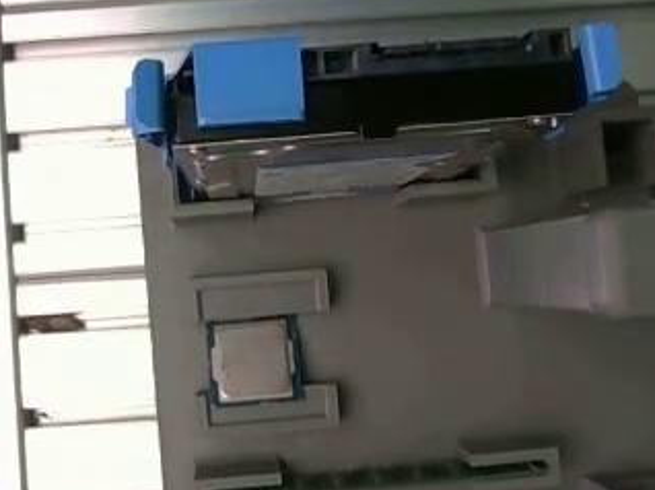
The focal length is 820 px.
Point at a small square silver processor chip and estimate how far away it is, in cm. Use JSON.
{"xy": [252, 365], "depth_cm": 33.5}
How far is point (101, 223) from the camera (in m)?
0.35
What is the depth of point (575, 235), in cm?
23.1
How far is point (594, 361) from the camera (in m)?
0.35
